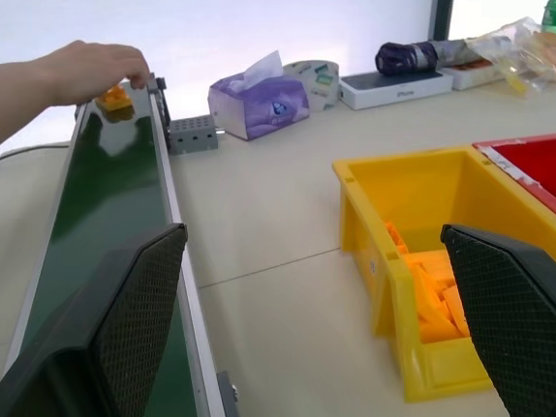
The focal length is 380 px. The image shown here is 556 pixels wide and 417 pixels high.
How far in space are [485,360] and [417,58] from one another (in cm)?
63.5

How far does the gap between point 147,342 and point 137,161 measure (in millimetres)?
306

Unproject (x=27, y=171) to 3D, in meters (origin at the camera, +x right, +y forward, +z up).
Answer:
(-0.333, 0.505, 0.049)

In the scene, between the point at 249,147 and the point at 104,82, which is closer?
the point at 104,82

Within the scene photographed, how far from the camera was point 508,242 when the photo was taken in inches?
3.16

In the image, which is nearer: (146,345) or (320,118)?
(146,345)

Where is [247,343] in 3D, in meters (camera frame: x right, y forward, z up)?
(-0.021, 0.264, -0.093)

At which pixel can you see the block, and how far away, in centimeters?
[115,97], 49.1 centimeters

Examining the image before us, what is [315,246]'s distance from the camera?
34.4cm

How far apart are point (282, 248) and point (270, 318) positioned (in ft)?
0.26

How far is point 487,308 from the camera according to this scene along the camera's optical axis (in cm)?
8.2

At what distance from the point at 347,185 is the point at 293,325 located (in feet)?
0.36

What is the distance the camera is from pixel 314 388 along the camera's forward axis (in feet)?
0.76

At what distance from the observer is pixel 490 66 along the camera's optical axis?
2.061ft

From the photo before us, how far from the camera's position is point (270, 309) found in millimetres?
288

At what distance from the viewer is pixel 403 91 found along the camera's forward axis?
60.3 centimetres

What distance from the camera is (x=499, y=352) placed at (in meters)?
0.08

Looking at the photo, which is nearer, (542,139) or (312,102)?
(542,139)
